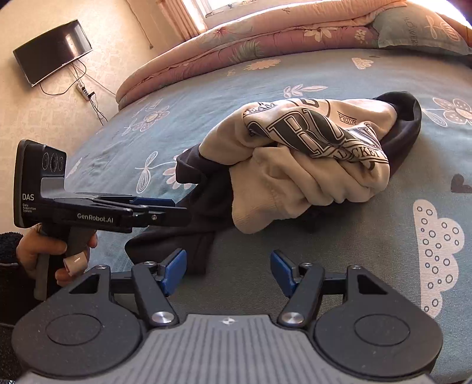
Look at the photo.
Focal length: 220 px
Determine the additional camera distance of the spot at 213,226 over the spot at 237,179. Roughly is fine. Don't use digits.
four centimetres
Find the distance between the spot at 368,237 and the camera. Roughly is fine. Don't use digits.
nineteen centimetres
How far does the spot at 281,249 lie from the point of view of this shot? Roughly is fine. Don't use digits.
twenty-three centimetres
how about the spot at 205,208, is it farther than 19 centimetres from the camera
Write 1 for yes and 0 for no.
1
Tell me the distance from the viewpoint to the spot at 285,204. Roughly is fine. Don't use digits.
nineteen centimetres
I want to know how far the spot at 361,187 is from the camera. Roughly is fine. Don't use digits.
seventeen centimetres
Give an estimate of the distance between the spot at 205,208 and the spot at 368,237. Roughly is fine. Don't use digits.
nineteen centimetres
